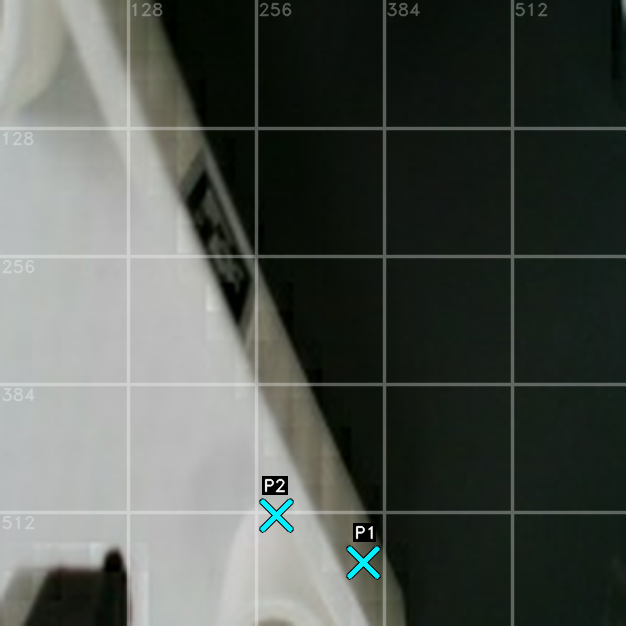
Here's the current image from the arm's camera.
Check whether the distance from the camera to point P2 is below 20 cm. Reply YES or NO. YES.
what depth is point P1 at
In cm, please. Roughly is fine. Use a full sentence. In camera coordinates, point P1 has a depth of 15 cm.
